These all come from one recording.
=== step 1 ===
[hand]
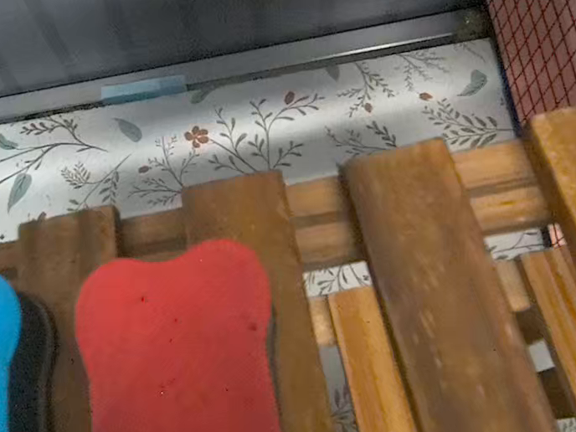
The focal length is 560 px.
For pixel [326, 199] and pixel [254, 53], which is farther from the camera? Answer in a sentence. Between pixel [326, 199] and pixel [254, 53], the one lying at greater depth is pixel [254, 53].
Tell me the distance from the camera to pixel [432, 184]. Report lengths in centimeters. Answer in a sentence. The z-distance from the camera to pixel [432, 184] is 13.7 centimeters.
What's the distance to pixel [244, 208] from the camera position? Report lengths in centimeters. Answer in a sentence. From the viewpoint of this photo, pixel [244, 208] is 13.4 centimeters away.
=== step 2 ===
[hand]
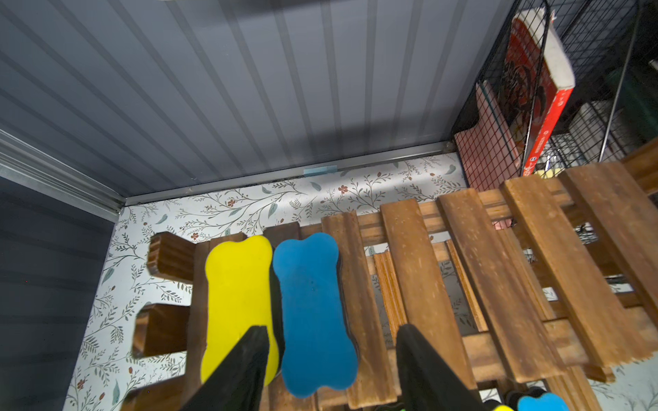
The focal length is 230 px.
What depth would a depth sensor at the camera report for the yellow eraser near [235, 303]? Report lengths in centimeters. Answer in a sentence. The yellow eraser near [235, 303] sits 12.3 centimeters from the camera.
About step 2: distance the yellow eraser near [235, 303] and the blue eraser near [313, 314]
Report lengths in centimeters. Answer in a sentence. The direct distance between the yellow eraser near [235, 303] and the blue eraser near [313, 314] works out to 4.2 centimeters.
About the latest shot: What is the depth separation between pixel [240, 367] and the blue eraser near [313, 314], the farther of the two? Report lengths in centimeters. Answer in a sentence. The difference in camera distance, the blue eraser near [313, 314] minus pixel [240, 367], is 4.6 centimeters.
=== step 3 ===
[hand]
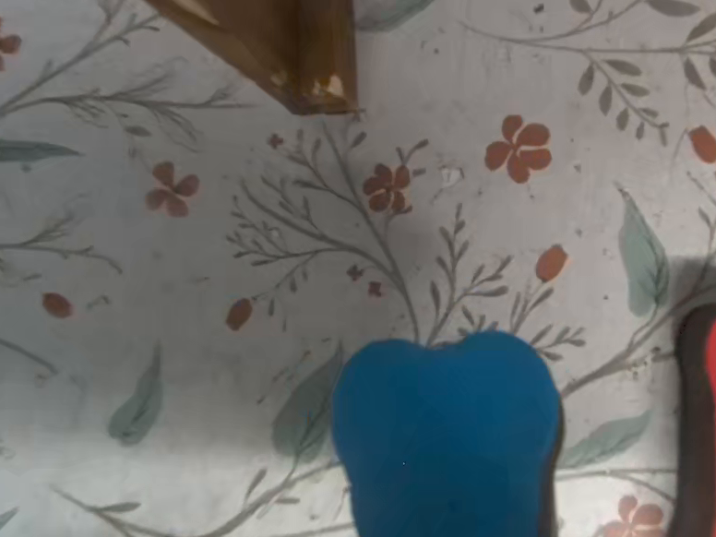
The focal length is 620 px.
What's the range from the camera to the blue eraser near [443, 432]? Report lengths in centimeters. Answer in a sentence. The blue eraser near [443, 432] appears at a camera distance of 8.5 centimeters.
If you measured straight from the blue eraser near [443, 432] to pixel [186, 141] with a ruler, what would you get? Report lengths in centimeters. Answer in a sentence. The blue eraser near [443, 432] and pixel [186, 141] sit about 11.6 centimeters from each other.
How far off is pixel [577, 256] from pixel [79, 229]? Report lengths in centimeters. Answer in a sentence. Measured in 3D, the distance from pixel [79, 229] to pixel [577, 256] is 13.1 centimeters.
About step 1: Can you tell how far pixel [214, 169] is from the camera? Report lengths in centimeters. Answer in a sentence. Pixel [214, 169] lies at roughly 43.0 centimeters from the camera.
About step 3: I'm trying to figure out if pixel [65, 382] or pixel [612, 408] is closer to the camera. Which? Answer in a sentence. For pixel [65, 382] versus pixel [612, 408], closer to the camera is pixel [612, 408].
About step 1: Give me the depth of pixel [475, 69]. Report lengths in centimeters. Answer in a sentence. Relative to the camera, pixel [475, 69] sits at a depth of 45.6 centimeters.
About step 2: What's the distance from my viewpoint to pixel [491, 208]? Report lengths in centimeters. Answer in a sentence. Pixel [491, 208] has a depth from the camera of 15.6 centimeters.
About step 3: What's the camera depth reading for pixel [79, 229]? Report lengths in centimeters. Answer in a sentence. The distance between the lens and pixel [79, 229] is 17.7 centimeters.
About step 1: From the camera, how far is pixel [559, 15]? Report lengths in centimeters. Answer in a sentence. Pixel [559, 15] is at a depth of 37.0 centimeters.
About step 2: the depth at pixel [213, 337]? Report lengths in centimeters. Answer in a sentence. Relative to the camera, pixel [213, 337] sits at a depth of 11.7 centimeters.
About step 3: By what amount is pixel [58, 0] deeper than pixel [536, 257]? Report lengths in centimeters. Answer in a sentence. The depth of pixel [58, 0] minus the depth of pixel [536, 257] comes out to 2.3 centimeters.
